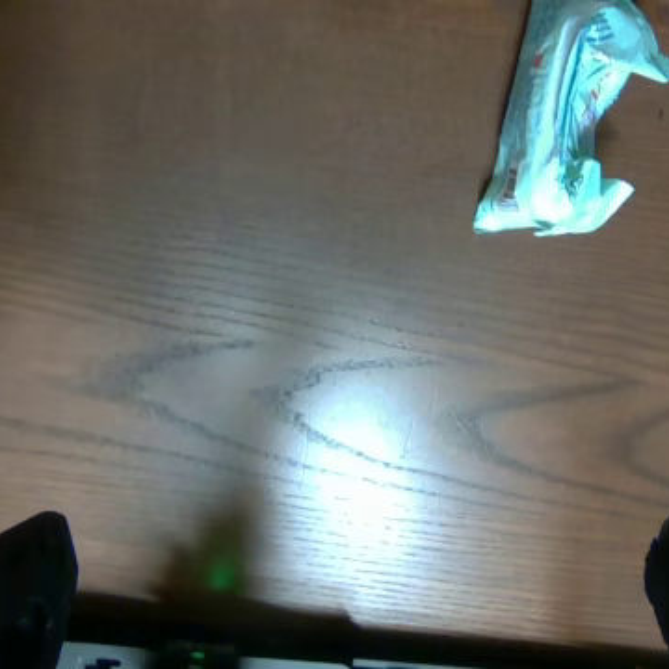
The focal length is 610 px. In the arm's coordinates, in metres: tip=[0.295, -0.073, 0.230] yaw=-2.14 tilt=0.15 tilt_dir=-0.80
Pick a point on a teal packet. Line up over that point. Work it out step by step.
Teal packet: at (590, 45)
Where the gripper would land: (342, 261)
Error right in the image: about 0.102 m
Error up in the image: about 0.101 m
Image right, in the arm's axes = (cos(yaw), sin(yaw)) = (cos(-2.14), sin(-2.14)) = (-0.539, -0.842)
Image up, in the arm's axes = (-sin(yaw), cos(yaw)) = (0.842, -0.539)
Move = error right * image right + error up * image up = 0.102 * (-0.539, -0.842) + 0.101 * (0.842, -0.539) = (0.030, -0.140) m
Goal = tip + move = (0.295, -0.073) + (0.030, -0.140) = (0.325, -0.213) m
Distance to move = sqrt(0.030^2 + (-0.140)^2) = 0.143 m
Lined up to begin with (within 0.02 m)? 0.143 >= 0.02, so no
